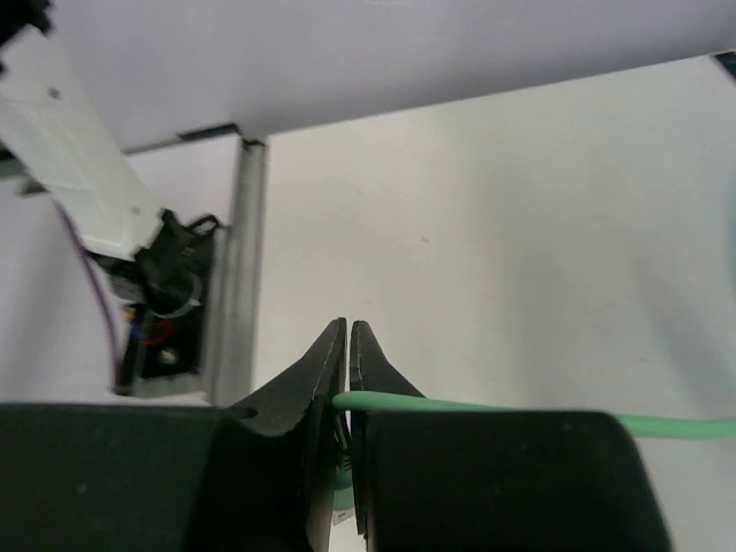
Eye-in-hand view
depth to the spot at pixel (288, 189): 0.624m
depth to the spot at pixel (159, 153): 0.708m
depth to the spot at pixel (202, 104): 0.683m
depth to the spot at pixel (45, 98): 0.293m
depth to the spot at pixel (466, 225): 0.542m
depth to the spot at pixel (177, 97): 0.670m
